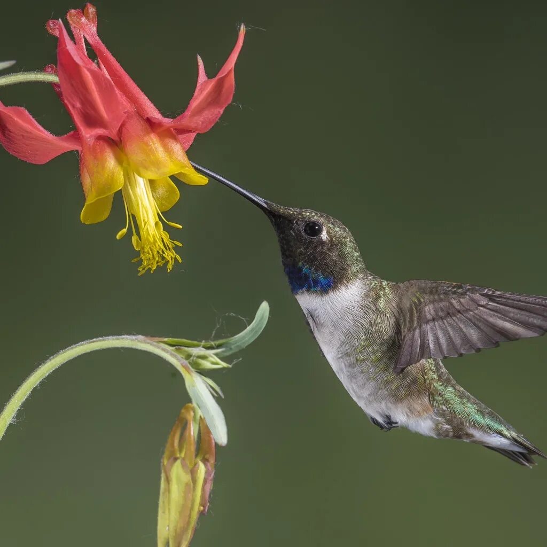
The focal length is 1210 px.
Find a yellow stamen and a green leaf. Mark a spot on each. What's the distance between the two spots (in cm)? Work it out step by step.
Yellow stamen: pixel (147, 225), depth ~ 19.1 cm
Green leaf: pixel (228, 342), depth ~ 18.8 cm
Difference across the image ~ 2.2 cm
Depth difference = 19.1 - 18.8 = 0.3 cm
Total distance = sqrt(difference across the image**2 + depth difference**2) = sqrt(2.2**2 + 0.3**2) = 2.2 cm
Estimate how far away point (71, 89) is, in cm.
17.5
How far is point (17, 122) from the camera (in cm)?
17.8
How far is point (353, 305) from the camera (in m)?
0.230
